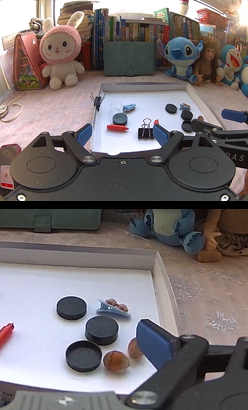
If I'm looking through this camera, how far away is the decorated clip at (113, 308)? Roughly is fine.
30 centimetres

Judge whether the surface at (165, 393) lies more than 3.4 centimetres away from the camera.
yes

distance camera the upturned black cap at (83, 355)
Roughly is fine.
25 centimetres

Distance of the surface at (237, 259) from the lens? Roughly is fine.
44 centimetres

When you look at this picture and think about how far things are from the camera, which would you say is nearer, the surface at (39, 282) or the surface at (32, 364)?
the surface at (32, 364)

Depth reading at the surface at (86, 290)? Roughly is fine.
33 centimetres

